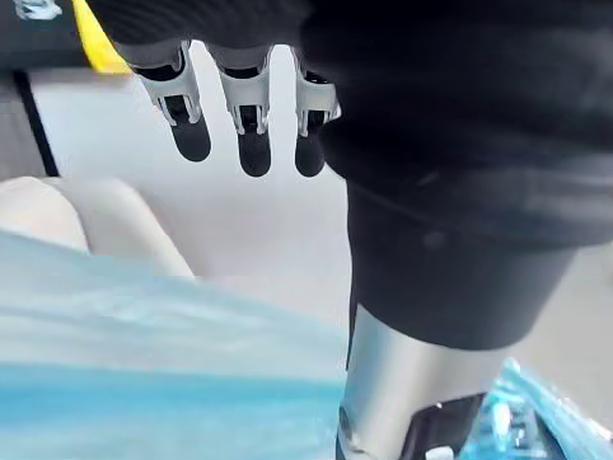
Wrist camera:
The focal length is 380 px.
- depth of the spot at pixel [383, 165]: 6.3 centimeters.
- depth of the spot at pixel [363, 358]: 9.3 centimeters.
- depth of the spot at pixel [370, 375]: 9.2 centimeters.
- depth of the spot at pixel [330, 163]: 7.6 centimeters.
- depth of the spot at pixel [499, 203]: 5.6 centimeters.
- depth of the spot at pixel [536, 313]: 7.9 centimeters.
